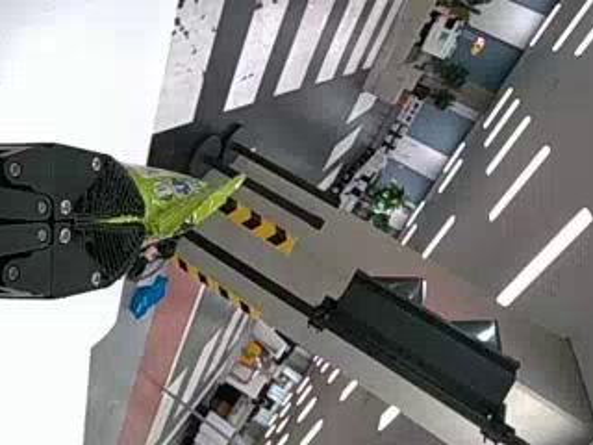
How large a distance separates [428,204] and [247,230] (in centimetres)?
1090.3

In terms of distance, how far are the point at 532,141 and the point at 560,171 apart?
6.408 feet

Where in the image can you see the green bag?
(184, 199)

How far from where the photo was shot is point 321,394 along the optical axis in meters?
10.716

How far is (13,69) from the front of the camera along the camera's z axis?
34.9 cm

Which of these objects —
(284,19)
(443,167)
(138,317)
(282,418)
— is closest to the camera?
(284,19)

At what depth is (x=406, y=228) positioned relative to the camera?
13.613m

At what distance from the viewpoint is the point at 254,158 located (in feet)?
9.252

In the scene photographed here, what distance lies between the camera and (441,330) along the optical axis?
63.85 inches

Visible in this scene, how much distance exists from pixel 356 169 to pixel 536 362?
8.811 m

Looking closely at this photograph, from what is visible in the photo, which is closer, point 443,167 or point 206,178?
point 206,178

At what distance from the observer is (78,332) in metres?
0.726

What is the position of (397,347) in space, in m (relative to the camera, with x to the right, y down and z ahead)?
(0.403, 0.505, 1.647)

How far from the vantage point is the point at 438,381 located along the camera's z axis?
1.621 m

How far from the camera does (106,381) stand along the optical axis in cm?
316.7

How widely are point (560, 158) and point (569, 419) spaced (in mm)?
3709

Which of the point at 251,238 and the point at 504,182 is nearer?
the point at 251,238

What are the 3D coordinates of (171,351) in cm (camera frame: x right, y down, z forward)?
(-141.9, 145.9, 446.0)
